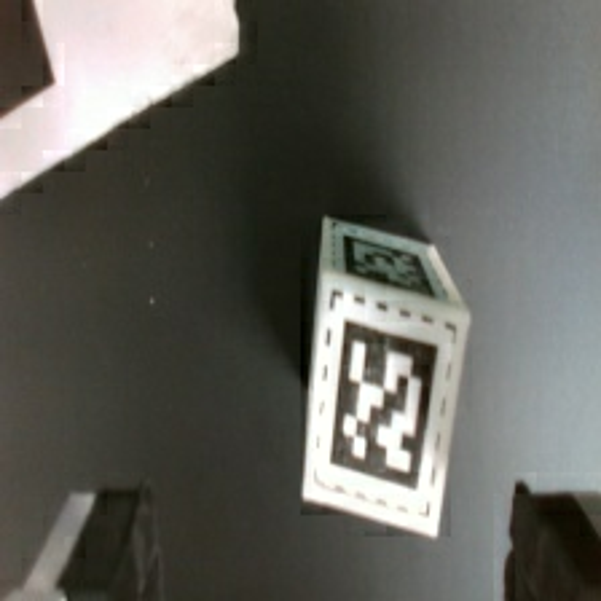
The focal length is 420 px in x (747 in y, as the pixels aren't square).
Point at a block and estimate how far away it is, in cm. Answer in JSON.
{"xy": [393, 323], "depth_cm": 8.9}
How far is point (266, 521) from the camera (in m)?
0.134
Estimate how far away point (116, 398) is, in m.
0.130
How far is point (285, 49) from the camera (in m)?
0.110
